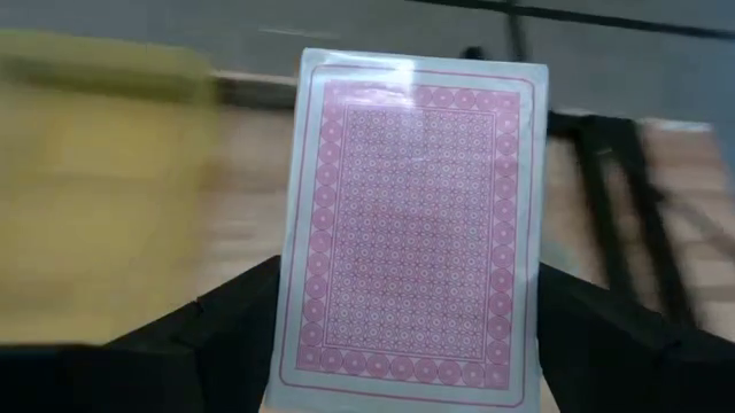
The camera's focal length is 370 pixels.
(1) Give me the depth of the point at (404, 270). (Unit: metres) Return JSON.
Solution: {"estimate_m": 0.09}
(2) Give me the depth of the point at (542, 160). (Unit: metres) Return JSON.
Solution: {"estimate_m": 0.09}
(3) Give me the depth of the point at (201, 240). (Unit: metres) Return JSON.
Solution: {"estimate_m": 0.33}
